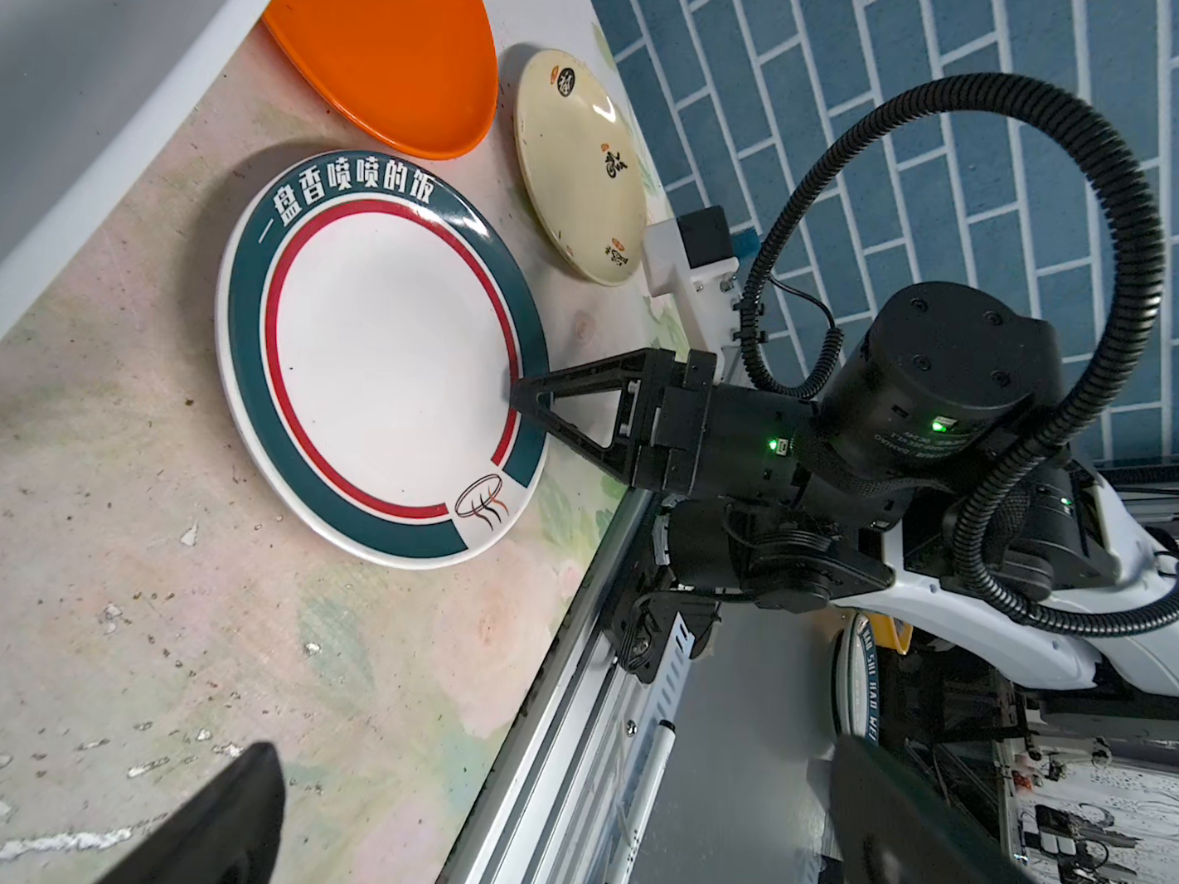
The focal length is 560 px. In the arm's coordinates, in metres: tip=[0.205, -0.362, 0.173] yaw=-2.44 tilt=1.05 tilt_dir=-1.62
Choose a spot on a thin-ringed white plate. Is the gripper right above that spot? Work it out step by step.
Thin-ringed white plate: at (379, 327)
Spot straight below the gripper: (189, 670)
Error right in the image ≈ 0.058 m
Error up in the image ≈ 0.135 m
Image right, in the arm's axes = (cos(yaw), sin(yaw)) = (cos(-2.44), sin(-2.44)) = (-0.764, -0.645)
Image up, in the arm's axes = (-sin(yaw), cos(yaw)) = (0.645, -0.764)
Move = error right × image right + error up × image up = 0.058 × (-0.764, -0.645) + 0.135 × (0.645, -0.764) = (0.043, -0.141) m
New position = tip + move = (0.205, -0.362) + (0.043, -0.141) = (0.248, -0.503) m
Distance to move = √(0.043² + (-0.141)²) = 0.147 m
Lined up (within 0.02 m)? 0.147 ≥ 0.02, so no
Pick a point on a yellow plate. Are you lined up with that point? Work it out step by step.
Yellow plate: at (572, 137)
Spot straight below the gripper: (189, 670)
Error right in the image ≈ 0.204 m
Error up in the image ≈ 0.322 m
Image right, in the arm's axes = (cos(yaw), sin(yaw)) = (cos(-2.44), sin(-2.44)) = (-0.764, -0.645)
Image up, in the arm's axes = (-sin(yaw), cos(yaw)) = (0.645, -0.764)
Move = error right × image right + error up × image up = 0.204 × (-0.764, -0.645) + 0.322 × (0.645, -0.764) = (0.052, -0.378) m
New position = tip + move = (0.205, -0.362) + (0.052, -0.378) = (0.257, -0.740) m
Distance to move = √(0.052² + (-0.378)²) = 0.382 m
Lined up (within 0.02 m)? 0.382 ≥ 0.02, so no
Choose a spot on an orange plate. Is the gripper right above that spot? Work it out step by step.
Orange plate: at (379, 26)
Spot straight below the gripper: (189, 670)
Error right in the image ≈ 0.046 m
Error up in the image ≈ 0.283 m
Image right, in the arm's axes = (cos(yaw), sin(yaw)) = (cos(-2.44), sin(-2.44)) = (-0.764, -0.645)
Image up, in the arm's axes = (-sin(yaw), cos(yaw)) = (0.645, -0.764)
Move = error right × image right + error up × image up = 0.046 × (-0.764, -0.645) + 0.283 × (0.645, -0.764) = (0.147, -0.246) m
New position = tip + move = (0.205, -0.362) + (0.147, -0.246) = (0.352, -0.608) m
Distance to move = √(0.147² + (-0.246)²) = 0.287 m
Lined up (within 0.02 m)? 0.287 ≥ 0.02, so no
